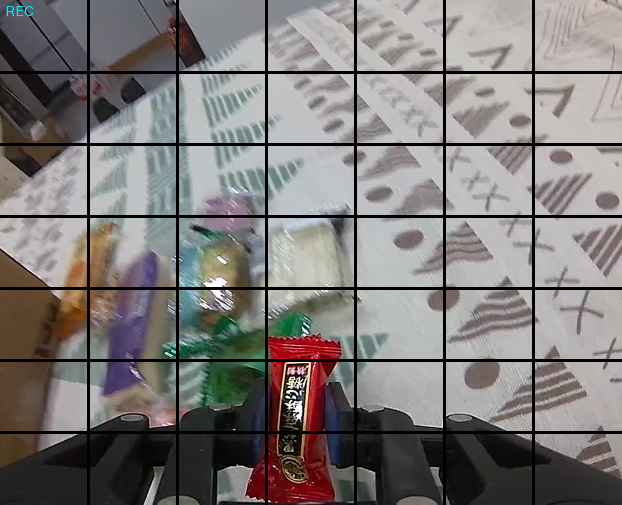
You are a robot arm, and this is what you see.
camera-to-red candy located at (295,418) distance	0.121 m
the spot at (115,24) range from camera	2.109 m
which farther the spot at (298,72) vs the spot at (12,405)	the spot at (298,72)
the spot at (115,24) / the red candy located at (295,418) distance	2.810 m
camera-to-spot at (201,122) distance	0.431 m
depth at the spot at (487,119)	0.274 m
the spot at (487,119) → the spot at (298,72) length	0.221 m
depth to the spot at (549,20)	0.293 m
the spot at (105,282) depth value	0.294 m
